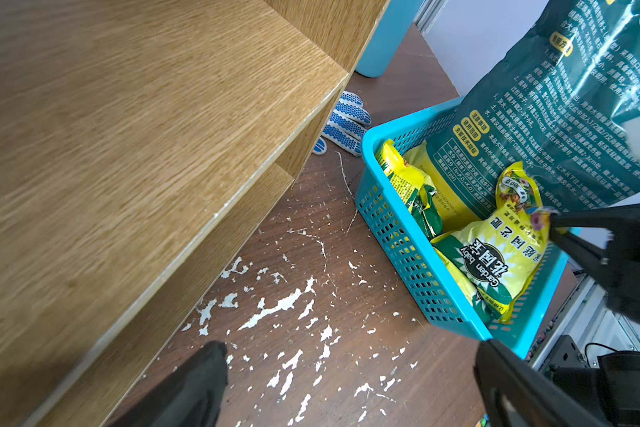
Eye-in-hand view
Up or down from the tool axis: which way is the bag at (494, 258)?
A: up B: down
B
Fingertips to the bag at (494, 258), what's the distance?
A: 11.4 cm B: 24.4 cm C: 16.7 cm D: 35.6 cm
B
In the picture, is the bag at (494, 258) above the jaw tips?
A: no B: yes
B
